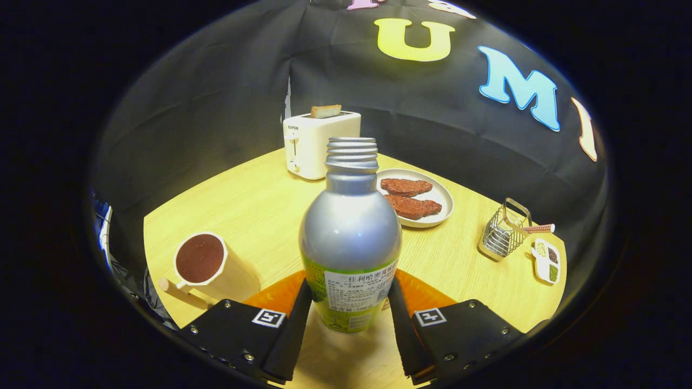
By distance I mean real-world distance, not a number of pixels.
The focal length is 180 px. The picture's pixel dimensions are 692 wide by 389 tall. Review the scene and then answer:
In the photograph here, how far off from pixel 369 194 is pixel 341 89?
0.763 meters

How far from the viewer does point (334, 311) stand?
0.104 metres

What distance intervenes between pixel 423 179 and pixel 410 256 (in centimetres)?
24.1

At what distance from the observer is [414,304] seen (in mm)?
83

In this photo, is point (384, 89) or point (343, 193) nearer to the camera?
point (343, 193)

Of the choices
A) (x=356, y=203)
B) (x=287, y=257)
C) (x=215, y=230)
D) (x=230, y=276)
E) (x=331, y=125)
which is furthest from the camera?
(x=331, y=125)

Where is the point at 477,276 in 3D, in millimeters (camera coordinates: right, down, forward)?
(212, 144, 211)

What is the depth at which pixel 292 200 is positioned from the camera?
373 mm

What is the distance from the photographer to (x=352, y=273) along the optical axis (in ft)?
0.276

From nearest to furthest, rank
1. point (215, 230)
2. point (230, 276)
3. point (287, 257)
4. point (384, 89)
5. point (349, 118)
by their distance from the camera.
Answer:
point (230, 276)
point (287, 257)
point (215, 230)
point (349, 118)
point (384, 89)

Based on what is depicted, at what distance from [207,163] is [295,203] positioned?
72.7 centimetres

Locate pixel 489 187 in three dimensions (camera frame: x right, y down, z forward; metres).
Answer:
(0.470, -0.056, 0.460)

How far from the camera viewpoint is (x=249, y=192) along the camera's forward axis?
1.284 ft

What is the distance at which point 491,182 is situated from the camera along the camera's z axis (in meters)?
0.450

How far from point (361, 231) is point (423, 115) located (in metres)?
0.588

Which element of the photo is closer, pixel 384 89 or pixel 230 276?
pixel 230 276

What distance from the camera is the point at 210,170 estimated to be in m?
0.708

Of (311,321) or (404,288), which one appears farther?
(311,321)

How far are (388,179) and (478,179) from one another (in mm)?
350

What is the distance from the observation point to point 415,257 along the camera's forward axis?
251 mm

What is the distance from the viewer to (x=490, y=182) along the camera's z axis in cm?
45.0

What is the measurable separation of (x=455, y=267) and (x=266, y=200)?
406 millimetres

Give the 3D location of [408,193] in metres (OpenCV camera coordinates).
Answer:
(0.123, -0.019, 0.355)
